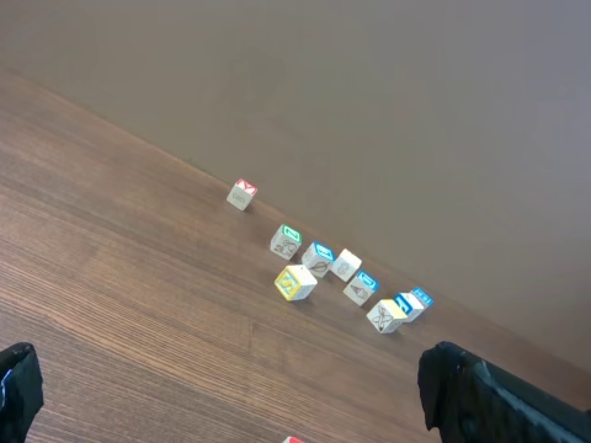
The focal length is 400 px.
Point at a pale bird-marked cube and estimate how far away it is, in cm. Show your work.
Pixel: (385, 315)
Endpoints: (376, 304), (397, 328)
Apparent size = sqrt((397 - 376)^2 + (328 - 304)^2) = 32 px
Actual size: about 3.8 cm
Depth = focal length * actual size / apparent size = 400 * 3.8 / 32 = 47.5 cm
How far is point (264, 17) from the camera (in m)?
0.512
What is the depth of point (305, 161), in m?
0.604
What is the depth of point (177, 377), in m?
0.295
